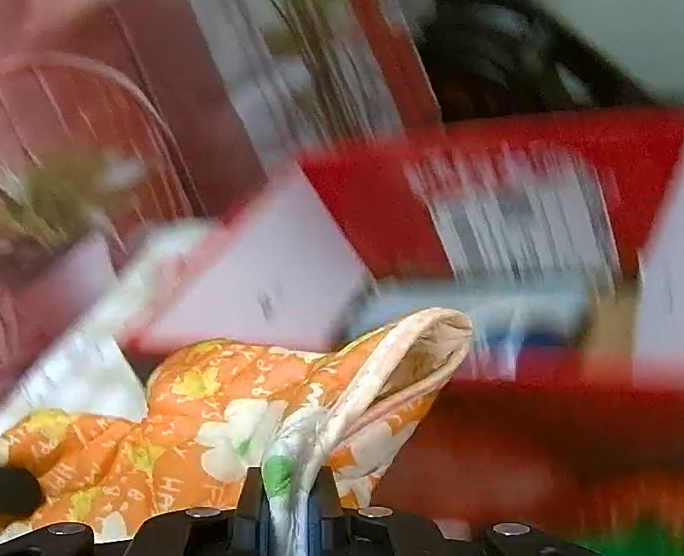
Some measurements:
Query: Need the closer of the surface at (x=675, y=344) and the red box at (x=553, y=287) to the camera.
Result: surface at (x=675, y=344)
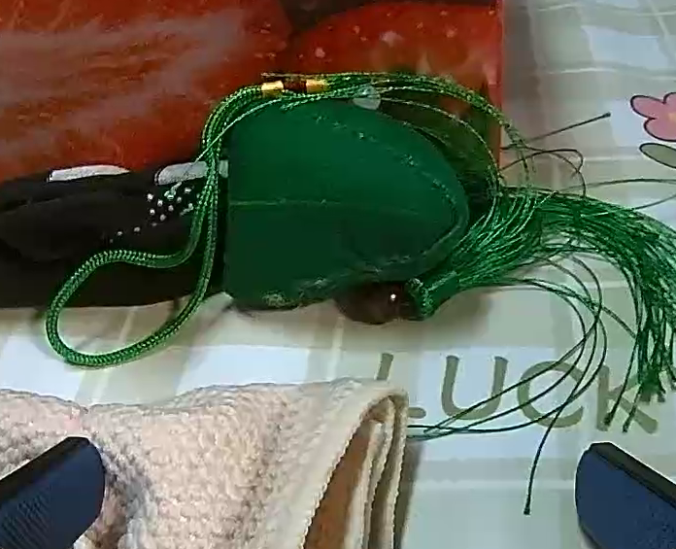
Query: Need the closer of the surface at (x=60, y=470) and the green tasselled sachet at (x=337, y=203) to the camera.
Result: surface at (x=60, y=470)
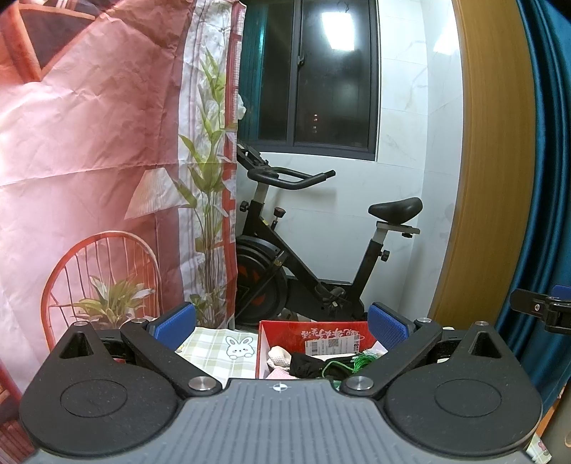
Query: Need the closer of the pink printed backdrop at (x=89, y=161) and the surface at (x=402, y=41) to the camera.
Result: pink printed backdrop at (x=89, y=161)
